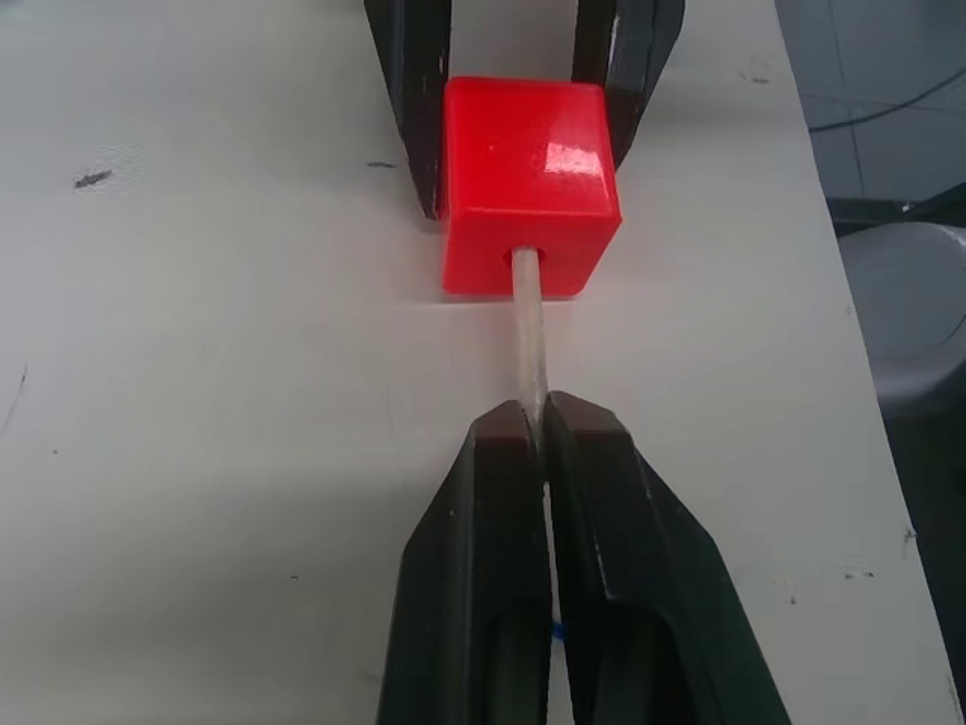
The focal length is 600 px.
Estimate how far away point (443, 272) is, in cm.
11.6
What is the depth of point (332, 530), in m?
0.108
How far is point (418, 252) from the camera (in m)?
0.129
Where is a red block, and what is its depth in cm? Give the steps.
Pixel: (529, 174)
Endpoints: (444, 185), (615, 188)
Apparent size = √((615 − 444)² + (188 − 185)²) = 171 px
Physical size ≈ 2.9 cm
Depth = focal length × physical size ÷ apparent size = 600 × 2.9 ÷ 171 = 10.2 cm
